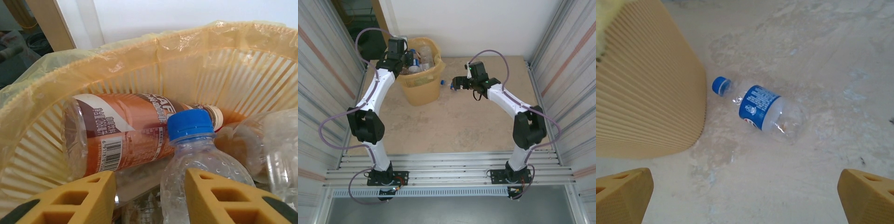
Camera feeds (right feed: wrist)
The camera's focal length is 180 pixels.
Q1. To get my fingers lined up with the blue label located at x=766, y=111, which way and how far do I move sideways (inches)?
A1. right 1.0

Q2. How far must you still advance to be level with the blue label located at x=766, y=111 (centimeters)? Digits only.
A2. 14.6

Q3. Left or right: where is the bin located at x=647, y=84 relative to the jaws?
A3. left

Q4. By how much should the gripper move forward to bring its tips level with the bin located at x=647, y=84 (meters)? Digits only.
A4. 0.107

